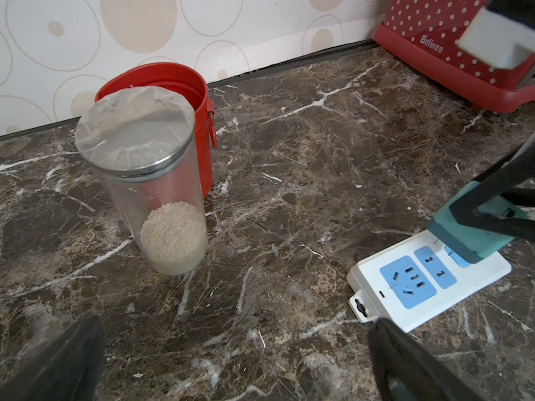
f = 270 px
**Question:** How far would the fingers have to move in a straight line to touch the white power strip?
**Answer:** 20.8 cm

